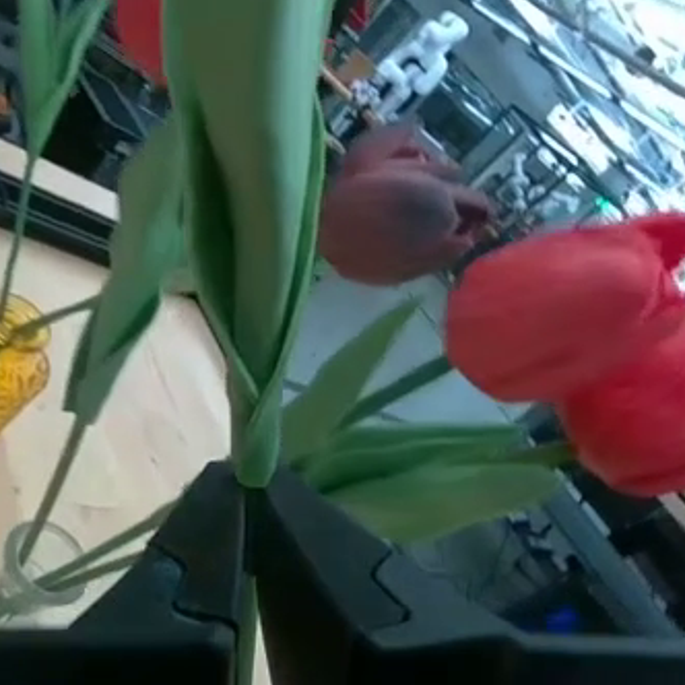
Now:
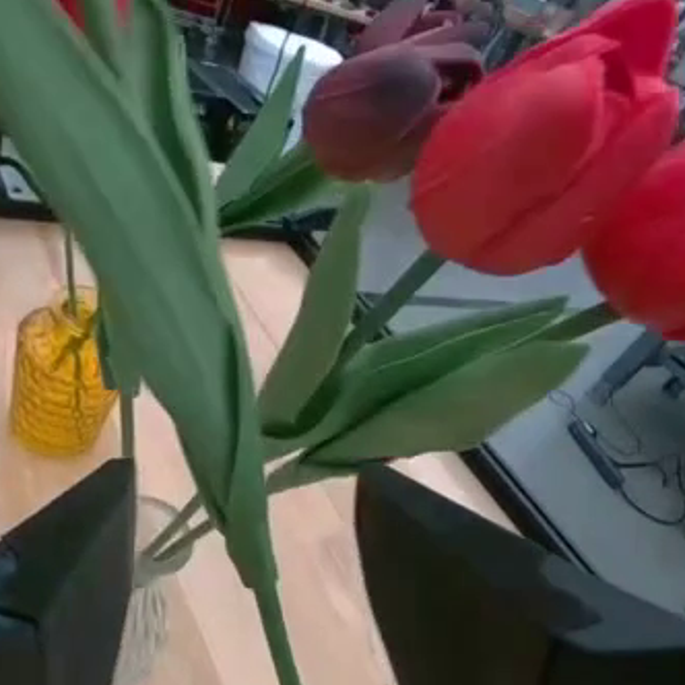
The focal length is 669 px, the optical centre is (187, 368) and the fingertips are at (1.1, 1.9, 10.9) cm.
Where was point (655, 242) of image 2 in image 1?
[628, 407]
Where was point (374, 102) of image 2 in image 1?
[395, 218]
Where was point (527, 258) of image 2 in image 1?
[534, 394]
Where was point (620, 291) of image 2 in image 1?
[588, 439]
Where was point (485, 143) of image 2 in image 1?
[539, 292]
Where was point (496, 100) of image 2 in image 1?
[550, 258]
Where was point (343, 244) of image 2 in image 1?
[374, 338]
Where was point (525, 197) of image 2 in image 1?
[560, 347]
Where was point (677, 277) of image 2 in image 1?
[640, 439]
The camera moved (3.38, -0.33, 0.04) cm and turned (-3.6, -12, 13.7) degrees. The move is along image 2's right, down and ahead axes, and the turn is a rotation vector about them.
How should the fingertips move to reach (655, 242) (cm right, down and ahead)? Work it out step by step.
In image 1: (628, 407)
Lens distortion: small
With the camera's turn undone = (628, 407) rotated by (3.6, 12, -13.7) degrees = (857, 224)
Disparity in x = 857 − 655 = 202 px
Pixels from centre = 857 − 187 = 670 px
Depth = (focal length × move right − pixels from centre × move ahead) / disparity = (669 × 3.38 − 670 × 0.04) / 202 = (2261.22 − 26.8) / 202 = 2234.42 / 202 = 11.1 cm
Right of the camera = (x − centre x) × depth / focal length = (655 − 187) × 11.1 / 669 = 7.8 cm
Down from the camera = (y − centre y) × depth / focal length = (242 − 368) × 11.1 / 669 = -2.1 cm
Offset = (right, down, depth) − fingertips = (7.8, -2.1, 11.1) − (1.1, 1.9, 10.9) = (6.7, -4.0, 0.2) cm
Would closing now pinch that exact spot? no
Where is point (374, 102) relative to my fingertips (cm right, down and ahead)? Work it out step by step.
In image 1: (395, 218)
Lens distortion: small
With the camera's turn undone = (395, 218) rotated by (3.6, 12, -13.7) degrees = (513, 90)
Disparity in x = 513 − 374 = 139 px
Pixels from centre = 513 − 187 = 326 px
Depth = (focal length × move right − pixels from centre × move ahead) / disparity = (669 × 3.38 − 326 × 0.04) / 139 = (2261.22 − 13.04) / 139 = 2248.18 / 139 = 16.2 cm
Right of the camera = (x − centre x) × depth / focal length = (374 − 187) × 16.2 / 669 = 4.5 cm
Down from the camera = (y − centre y) × depth / focal length = (102 − 368) × 16.2 / 669 = -6.4 cm
Offset = (right, down, depth) − fingertips = (4.5, -6.4, 16.2) − (1.1, 1.9, 10.9) = (3.4, -8.3, 5.3) cm
Would closing now pinch that exact spot? no
